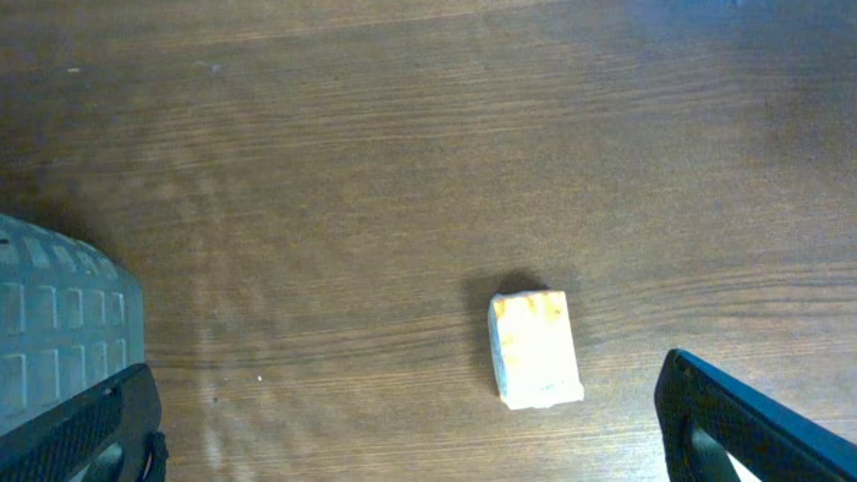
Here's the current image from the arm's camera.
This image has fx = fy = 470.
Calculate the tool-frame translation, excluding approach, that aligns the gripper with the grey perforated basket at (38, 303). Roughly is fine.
7 inches to the left; 3 inches down
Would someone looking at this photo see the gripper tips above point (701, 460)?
yes
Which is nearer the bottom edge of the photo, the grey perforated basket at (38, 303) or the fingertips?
the fingertips
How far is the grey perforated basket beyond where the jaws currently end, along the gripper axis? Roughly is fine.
5 inches
